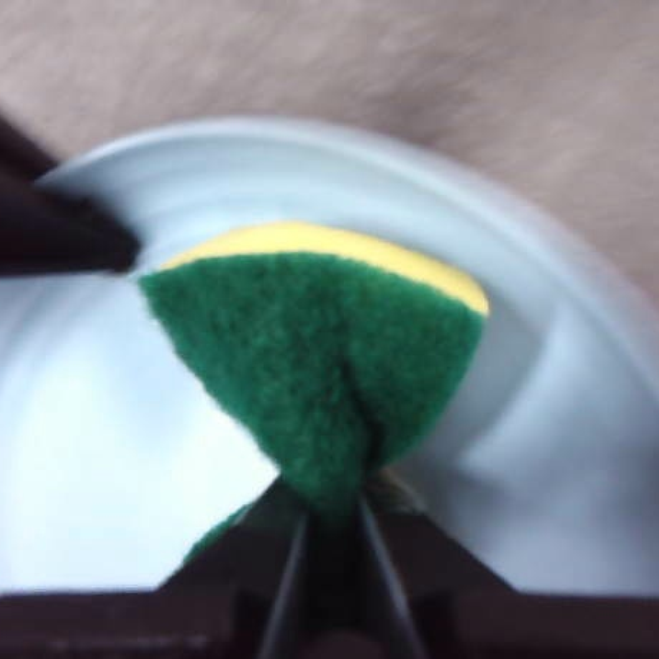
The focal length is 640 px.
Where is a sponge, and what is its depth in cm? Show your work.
Location: (331, 337)
Opposite edges: (230, 411), (402, 248)
Size in pixels = sqrt((402 - 230)^2 + (411 - 248)^2) = 237 px
Physical size ≈ 4.2 cm
Distance = focal length * physical size / size in pixels = 640 * 4.2 / 237 = 11.3 cm
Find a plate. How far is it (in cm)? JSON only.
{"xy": [52, 454], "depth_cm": 19.0}
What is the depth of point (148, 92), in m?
0.41
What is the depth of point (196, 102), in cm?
40.3
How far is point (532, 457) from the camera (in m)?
0.19
